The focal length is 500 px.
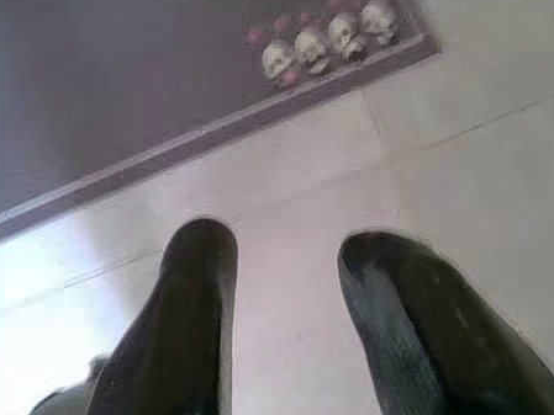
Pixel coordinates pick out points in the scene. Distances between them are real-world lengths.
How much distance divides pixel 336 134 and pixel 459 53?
0.20 metres

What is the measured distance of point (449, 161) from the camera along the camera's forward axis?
669 mm

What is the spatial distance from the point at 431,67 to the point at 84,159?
46.9cm

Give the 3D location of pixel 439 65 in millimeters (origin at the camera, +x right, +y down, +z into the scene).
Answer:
(213, -187, 678)

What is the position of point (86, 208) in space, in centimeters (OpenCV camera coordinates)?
(-24.4, 0.1, 62.4)

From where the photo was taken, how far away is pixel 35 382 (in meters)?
0.60

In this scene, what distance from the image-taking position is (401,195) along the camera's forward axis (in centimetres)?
65.9

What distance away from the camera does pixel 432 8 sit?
68.3 cm

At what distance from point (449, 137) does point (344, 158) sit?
0.14 m

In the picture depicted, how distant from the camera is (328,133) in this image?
0.66 m

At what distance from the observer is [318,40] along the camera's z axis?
663mm

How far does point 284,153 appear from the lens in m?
0.65

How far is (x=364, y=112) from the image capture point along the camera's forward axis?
66.3 centimetres

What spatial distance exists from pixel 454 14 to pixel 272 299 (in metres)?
0.45

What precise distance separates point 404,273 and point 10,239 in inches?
25.60

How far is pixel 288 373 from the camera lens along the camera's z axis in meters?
0.62

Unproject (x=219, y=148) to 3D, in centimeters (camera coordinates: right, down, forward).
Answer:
(-7.5, -7.6, 64.2)

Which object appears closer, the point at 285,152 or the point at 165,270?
the point at 165,270

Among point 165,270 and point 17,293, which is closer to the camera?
point 165,270

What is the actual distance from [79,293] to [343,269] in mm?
586
